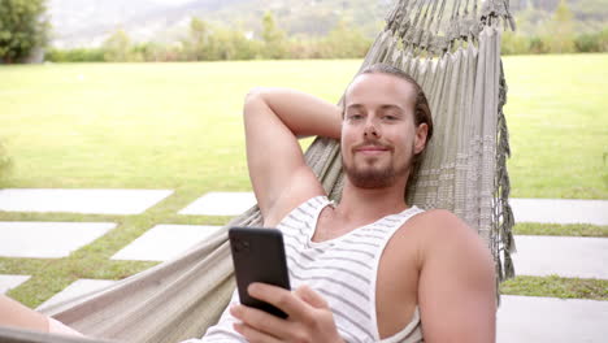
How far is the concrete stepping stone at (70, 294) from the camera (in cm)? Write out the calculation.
Edge pixels: (37, 307), (114, 281)
True size ≈ 33.1 cm
Apparent size = sqrt((114 - 37)^2 + (307 - 281)^2) = 81 px
Focal length ≈ 680 px
Distance from the camera = focal length * true size / apparent size = 680 * 33.1 / 81 = 277.9 cm
